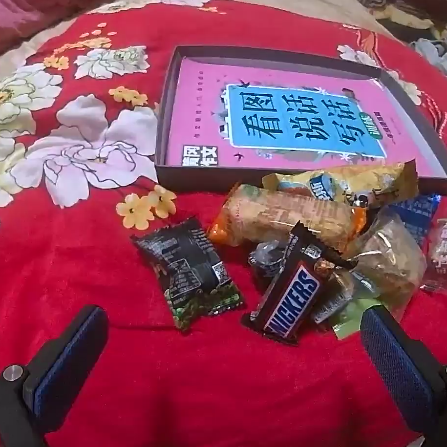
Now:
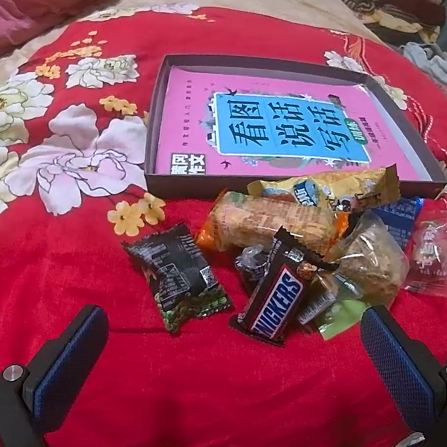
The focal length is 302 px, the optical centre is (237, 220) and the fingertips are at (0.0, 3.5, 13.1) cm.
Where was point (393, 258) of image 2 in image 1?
[411, 256]
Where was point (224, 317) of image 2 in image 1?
[236, 315]
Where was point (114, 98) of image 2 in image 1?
[124, 89]
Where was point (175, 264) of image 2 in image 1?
[186, 259]
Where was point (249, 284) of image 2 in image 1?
[263, 280]
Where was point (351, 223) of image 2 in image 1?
[368, 219]
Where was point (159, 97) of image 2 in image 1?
[171, 88]
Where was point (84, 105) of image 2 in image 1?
[93, 95]
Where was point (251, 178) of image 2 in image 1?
[266, 171]
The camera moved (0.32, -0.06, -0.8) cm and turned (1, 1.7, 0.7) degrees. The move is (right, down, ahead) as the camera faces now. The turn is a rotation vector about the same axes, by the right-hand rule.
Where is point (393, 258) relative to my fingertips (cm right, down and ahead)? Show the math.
In image 1: (411, 256)
Lens distortion: too large to triangulate
Depth ≈ 19.2 cm
Right of the camera ≈ 11.1 cm
Down from the camera ≈ 2.7 cm
From the fingertips = (right, down, depth) - fingertips = (11.1, 2.7, 19.2) - (0.0, 3.5, 13.1) = (11.1, -0.8, 6.1) cm
Would closing now pinch that exact spot? no
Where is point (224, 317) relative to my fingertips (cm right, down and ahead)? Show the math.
In image 1: (236, 315)
Lens distortion: small
Without the rotation = (236, 315) rotated by (-1, -1.7, -0.7) degrees = (228, 321)
Parallax in x = 228 - 224 = 4 px, too small to triangulate
Depth ≈ 19.7 cm
Right of the camera ≈ -0.9 cm
Down from the camera ≈ 6.6 cm
From the fingertips = (right, down, depth) - fingertips = (-0.9, 6.6, 19.7) - (0.0, 3.5, 13.1) = (-0.9, 3.1, 6.6) cm
Would closing now pinch that exact spot? no
